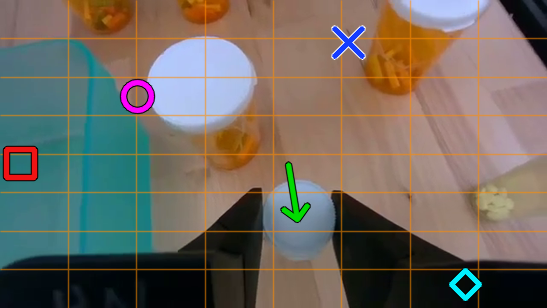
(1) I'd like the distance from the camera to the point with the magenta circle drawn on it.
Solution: 19.4cm
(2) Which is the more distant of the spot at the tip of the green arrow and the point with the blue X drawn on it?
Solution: The point with the blue X drawn on it
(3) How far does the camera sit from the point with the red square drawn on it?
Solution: 18.0cm
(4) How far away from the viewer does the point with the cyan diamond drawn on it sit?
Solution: 3.9cm
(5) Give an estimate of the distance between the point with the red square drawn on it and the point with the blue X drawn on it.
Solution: 23.9cm
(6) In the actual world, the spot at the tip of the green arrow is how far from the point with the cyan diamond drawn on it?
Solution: 5.8cm
